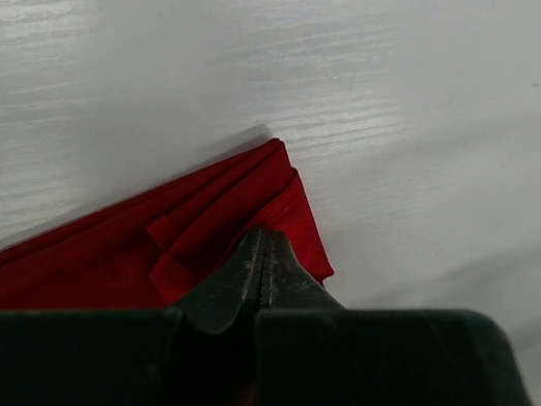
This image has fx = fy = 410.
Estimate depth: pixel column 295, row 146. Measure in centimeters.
17 centimeters

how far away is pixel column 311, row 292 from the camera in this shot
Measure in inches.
3 inches

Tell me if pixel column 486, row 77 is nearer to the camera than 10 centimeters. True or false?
False

